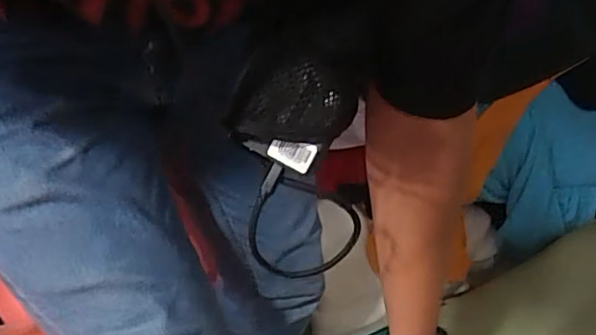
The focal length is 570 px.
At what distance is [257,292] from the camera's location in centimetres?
67.0

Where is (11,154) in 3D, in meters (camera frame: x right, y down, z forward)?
(-0.222, -0.010, 0.445)

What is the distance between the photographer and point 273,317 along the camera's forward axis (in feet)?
2.322

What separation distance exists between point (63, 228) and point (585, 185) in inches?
35.67

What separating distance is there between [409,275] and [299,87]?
0.234 m

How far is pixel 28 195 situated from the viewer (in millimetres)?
447

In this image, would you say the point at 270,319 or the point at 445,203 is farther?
the point at 270,319

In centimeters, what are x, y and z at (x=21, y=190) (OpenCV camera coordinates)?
(-21.5, 1.8, 44.6)

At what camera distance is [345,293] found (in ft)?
3.190

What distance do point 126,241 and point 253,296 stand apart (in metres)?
0.237

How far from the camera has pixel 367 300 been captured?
0.980 m

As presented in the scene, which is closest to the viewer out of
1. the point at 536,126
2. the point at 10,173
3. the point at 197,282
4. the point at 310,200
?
the point at 10,173

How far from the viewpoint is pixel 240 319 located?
70.7 cm

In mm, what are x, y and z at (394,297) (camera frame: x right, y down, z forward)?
(92, 123, 543)

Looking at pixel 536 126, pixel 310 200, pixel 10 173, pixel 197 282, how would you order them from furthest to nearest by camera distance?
pixel 536 126 → pixel 310 200 → pixel 197 282 → pixel 10 173

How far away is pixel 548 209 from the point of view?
1.009 meters

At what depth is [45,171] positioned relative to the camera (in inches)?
17.68

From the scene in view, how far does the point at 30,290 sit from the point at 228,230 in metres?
0.220

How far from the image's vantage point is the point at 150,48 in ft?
1.626

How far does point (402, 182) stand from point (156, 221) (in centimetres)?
21.7

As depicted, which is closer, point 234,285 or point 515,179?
point 234,285

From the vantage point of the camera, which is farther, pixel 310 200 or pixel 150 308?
pixel 310 200

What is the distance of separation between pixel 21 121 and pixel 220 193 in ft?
0.747
